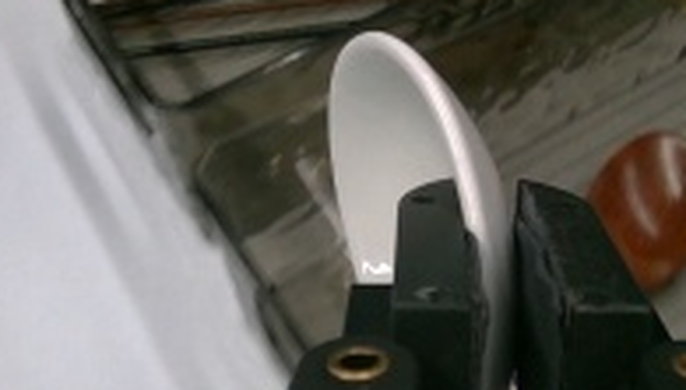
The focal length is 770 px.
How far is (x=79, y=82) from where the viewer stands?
1.110 ft

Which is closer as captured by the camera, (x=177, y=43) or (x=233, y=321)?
(x=233, y=321)

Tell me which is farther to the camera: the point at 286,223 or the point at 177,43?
the point at 177,43

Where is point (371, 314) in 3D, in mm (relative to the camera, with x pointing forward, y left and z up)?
(90, -3, -14)

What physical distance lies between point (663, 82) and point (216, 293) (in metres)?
0.20

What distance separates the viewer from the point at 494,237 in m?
0.10

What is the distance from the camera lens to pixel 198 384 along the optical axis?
0.25 m

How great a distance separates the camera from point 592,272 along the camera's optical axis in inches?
3.13

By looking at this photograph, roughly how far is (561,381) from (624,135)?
0.25 meters

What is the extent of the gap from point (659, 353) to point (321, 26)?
292mm

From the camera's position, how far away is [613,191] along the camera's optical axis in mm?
261

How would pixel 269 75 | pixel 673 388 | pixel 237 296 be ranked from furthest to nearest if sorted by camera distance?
pixel 237 296 > pixel 269 75 > pixel 673 388

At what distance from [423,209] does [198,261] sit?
19.1cm

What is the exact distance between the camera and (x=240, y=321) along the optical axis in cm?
26.1

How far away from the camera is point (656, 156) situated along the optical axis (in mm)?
264

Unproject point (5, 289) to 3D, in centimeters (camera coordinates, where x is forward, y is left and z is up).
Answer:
(27.7, 11.7, -3.3)

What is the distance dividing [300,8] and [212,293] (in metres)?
0.15

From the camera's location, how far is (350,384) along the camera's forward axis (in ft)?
0.22

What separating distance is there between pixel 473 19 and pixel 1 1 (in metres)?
0.24

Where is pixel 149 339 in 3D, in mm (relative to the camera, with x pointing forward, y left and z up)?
(261, 64, -48)

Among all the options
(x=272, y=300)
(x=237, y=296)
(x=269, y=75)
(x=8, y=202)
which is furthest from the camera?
(x=8, y=202)

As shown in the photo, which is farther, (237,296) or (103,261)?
(103,261)

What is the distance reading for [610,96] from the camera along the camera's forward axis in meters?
0.31
